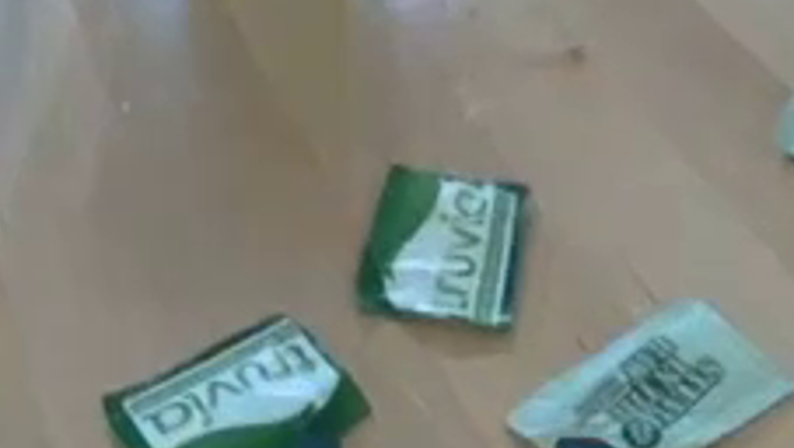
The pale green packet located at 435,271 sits 11.6 inches from the camera.
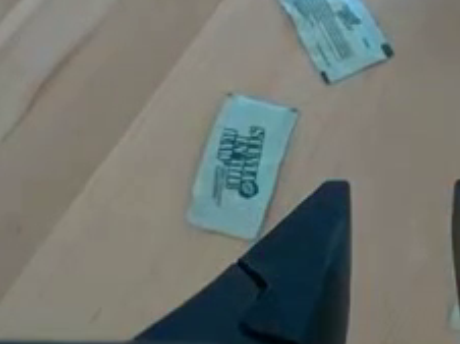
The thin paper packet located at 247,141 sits 11.2 inches from the camera.
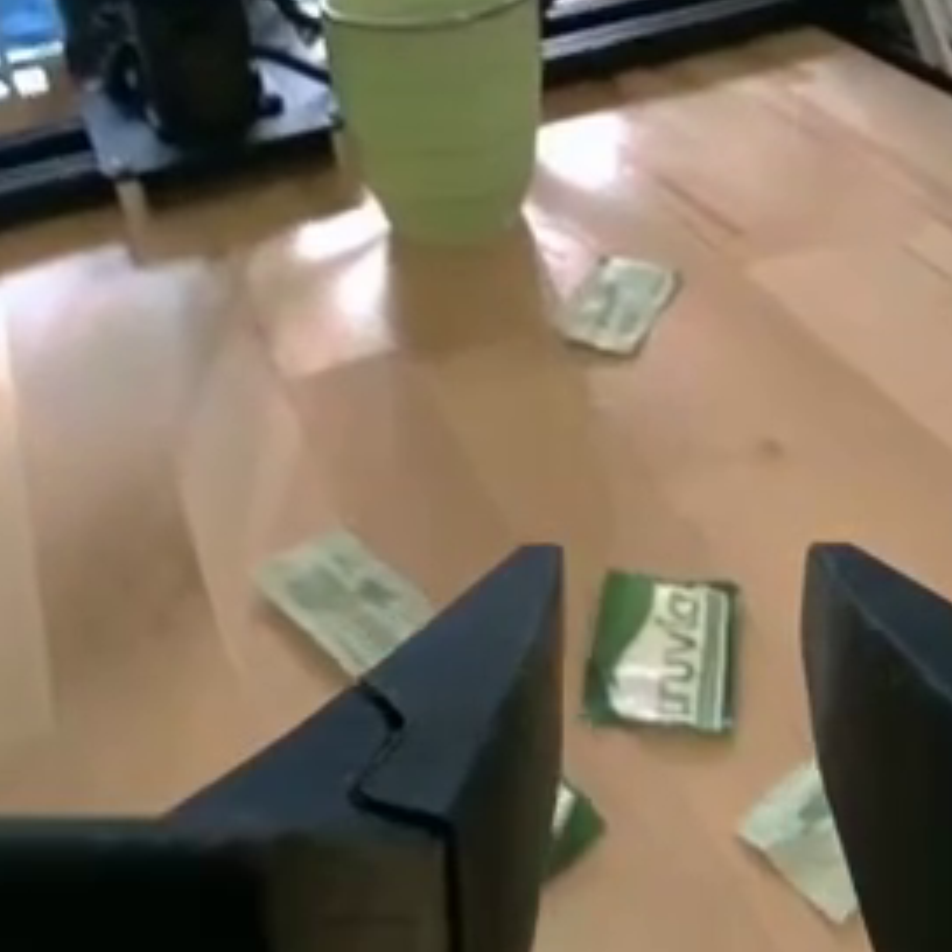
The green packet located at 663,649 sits 12.5 inches from the camera.
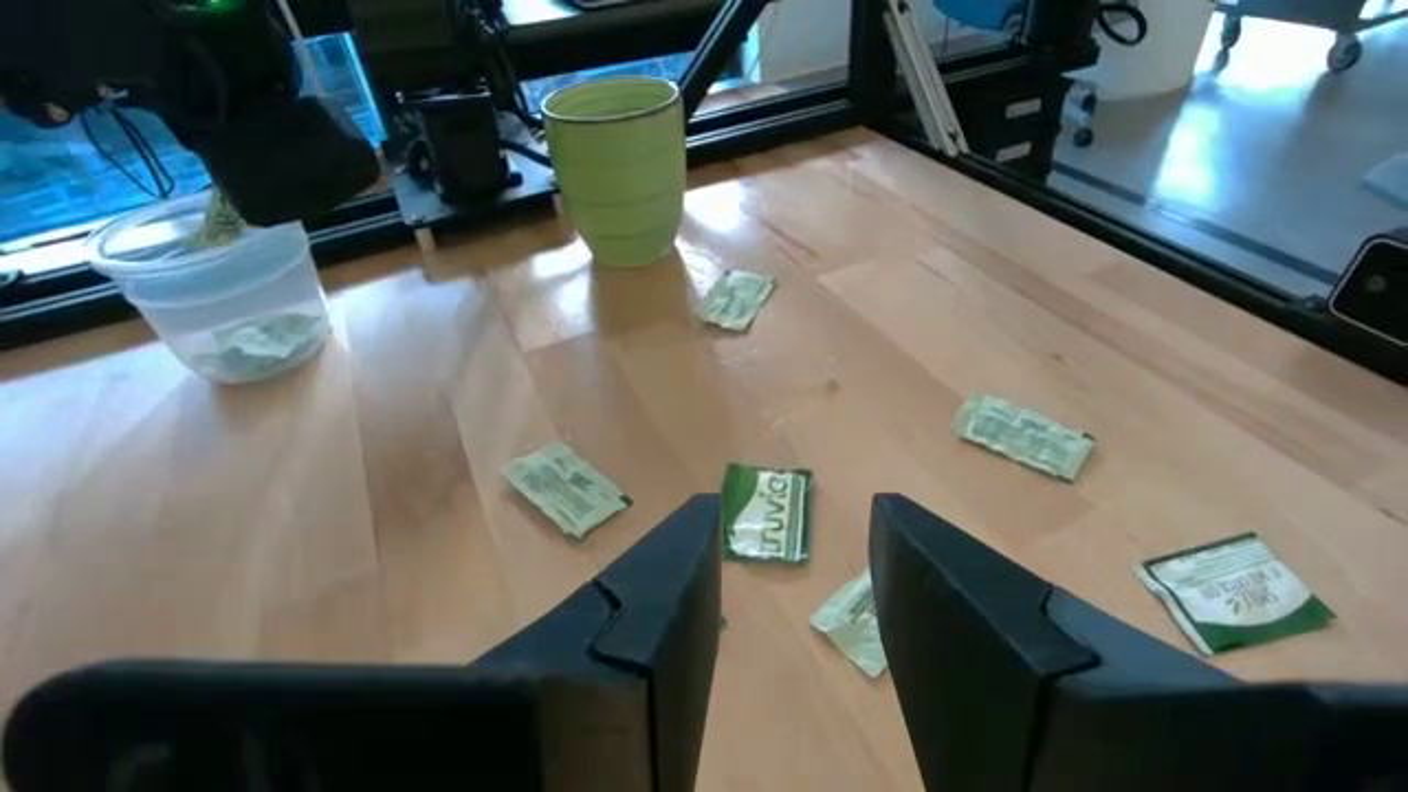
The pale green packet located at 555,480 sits 13.3 inches from the camera.
